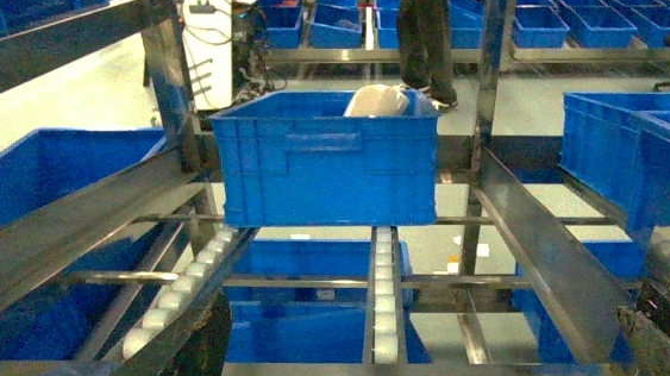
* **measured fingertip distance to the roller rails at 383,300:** 44.6 cm
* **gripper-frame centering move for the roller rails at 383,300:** left by 1.6 cm, down by 30.2 cm
